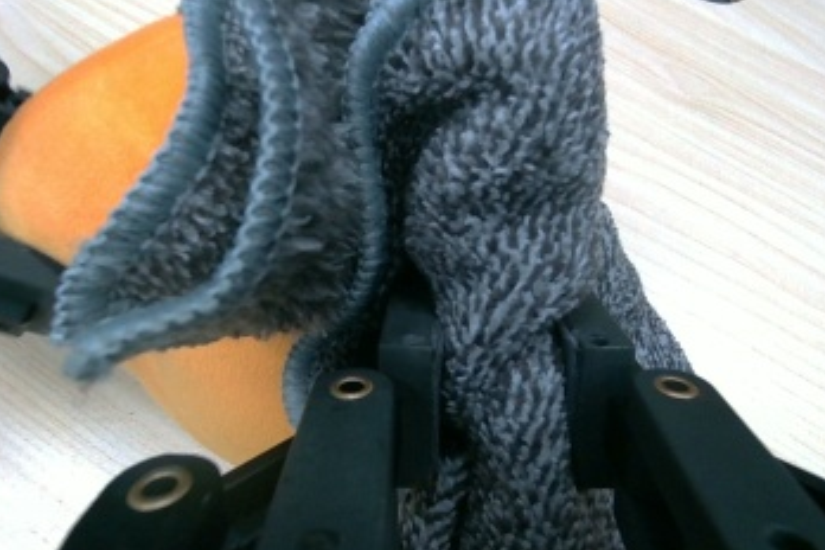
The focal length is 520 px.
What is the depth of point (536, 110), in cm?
7.2
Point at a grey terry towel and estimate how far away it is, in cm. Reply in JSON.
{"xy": [387, 133], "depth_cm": 7.9}
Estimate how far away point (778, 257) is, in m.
0.224
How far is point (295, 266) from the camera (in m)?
0.085
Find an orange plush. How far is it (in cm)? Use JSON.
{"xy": [84, 136], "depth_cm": 8.5}
